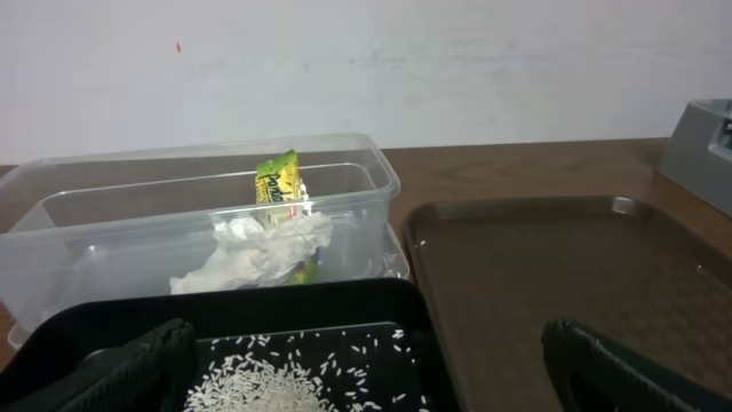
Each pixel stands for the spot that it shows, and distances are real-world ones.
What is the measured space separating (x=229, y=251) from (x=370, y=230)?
0.11m

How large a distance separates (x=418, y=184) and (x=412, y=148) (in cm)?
12.3

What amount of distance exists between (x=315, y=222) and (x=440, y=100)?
14.55 inches

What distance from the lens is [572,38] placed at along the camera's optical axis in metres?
0.55

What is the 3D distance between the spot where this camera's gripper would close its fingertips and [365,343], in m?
0.21

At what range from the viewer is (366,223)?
0.31 meters

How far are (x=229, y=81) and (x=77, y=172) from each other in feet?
0.83

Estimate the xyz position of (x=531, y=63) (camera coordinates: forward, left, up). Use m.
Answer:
(0.563, -0.248, 0.218)

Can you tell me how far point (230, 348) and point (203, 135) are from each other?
39.5cm

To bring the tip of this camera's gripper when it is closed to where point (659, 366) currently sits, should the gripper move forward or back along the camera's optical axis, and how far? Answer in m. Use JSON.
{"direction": "back", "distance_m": 0.030}

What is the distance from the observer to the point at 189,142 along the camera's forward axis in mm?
578

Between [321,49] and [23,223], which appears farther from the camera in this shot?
[321,49]

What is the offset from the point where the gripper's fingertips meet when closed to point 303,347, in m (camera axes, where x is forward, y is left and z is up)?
(0.190, 0.049, -0.074)

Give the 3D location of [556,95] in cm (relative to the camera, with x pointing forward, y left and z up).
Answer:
(59.1, -30.1, 17.8)

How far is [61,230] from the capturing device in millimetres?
249

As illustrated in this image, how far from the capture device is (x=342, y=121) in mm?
584

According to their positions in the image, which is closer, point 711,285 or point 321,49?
point 711,285

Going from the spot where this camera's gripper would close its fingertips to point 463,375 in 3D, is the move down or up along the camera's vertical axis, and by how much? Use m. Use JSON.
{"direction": "down", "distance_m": 0.087}

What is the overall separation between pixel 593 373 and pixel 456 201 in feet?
1.22

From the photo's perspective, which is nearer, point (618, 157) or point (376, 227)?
point (376, 227)

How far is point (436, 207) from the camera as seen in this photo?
0.44 meters

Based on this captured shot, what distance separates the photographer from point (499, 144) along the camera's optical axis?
0.62 meters

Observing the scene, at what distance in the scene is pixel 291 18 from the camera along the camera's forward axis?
0.51 metres

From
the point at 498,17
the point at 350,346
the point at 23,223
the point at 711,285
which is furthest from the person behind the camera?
the point at 498,17

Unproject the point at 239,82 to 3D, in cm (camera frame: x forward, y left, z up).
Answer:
(54.2, 18.9, 18.1)

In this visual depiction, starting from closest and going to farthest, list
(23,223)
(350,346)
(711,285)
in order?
(350,346) < (23,223) < (711,285)

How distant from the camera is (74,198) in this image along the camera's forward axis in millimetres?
355
